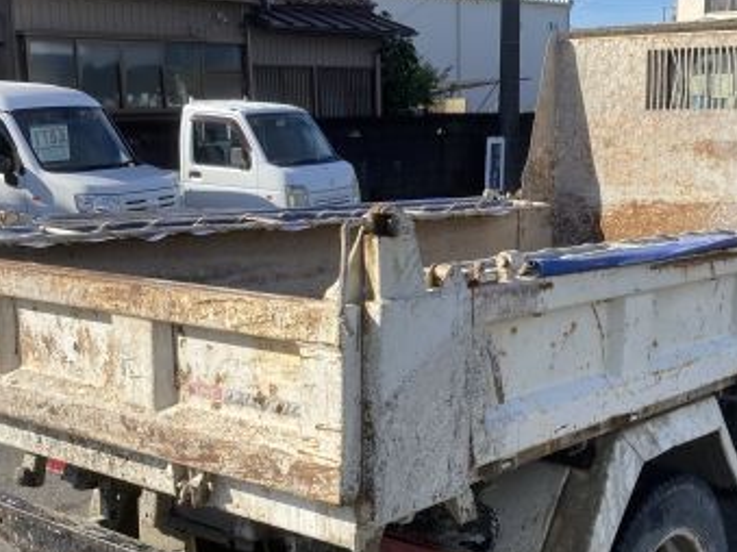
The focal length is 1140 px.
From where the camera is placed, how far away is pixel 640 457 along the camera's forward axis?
10.9 ft

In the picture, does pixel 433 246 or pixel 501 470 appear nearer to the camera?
pixel 501 470

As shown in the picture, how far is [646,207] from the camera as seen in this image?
603 centimetres

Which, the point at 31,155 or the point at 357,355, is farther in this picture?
the point at 31,155

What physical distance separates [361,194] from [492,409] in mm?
17513

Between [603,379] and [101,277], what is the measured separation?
1.42 m

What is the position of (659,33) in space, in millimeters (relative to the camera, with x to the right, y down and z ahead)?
(1522, -1265, 5948)

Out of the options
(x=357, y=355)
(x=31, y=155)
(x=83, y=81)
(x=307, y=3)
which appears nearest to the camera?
(x=357, y=355)

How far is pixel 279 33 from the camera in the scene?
71.1 feet

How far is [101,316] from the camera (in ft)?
10.3

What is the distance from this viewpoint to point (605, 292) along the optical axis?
3.16 m

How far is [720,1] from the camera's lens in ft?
134

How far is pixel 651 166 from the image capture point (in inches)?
236

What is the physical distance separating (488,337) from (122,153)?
10940 millimetres

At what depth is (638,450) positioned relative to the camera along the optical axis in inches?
131

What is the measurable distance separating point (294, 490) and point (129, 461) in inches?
27.8

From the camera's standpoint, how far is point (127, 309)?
303cm

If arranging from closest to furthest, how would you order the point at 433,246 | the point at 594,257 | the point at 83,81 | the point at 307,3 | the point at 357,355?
the point at 357,355
the point at 594,257
the point at 433,246
the point at 83,81
the point at 307,3

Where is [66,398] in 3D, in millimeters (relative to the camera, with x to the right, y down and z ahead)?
(-839, 344, 3240)

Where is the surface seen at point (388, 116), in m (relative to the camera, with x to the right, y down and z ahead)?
(0.40, -3.10, 22.45)

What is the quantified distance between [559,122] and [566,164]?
23 centimetres

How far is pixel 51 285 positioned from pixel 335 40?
20166mm

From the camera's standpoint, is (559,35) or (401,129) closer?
(559,35)
